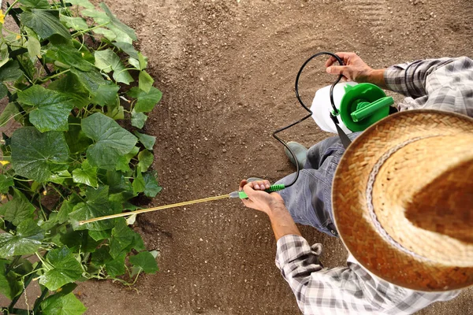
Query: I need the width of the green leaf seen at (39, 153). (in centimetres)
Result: 18.8 centimetres
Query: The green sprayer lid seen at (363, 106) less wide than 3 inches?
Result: no
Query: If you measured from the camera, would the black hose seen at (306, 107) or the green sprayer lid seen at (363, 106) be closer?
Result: the green sprayer lid
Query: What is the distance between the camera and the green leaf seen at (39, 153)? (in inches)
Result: 54.0 inches
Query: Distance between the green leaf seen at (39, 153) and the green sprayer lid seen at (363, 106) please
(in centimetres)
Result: 104.3 centimetres
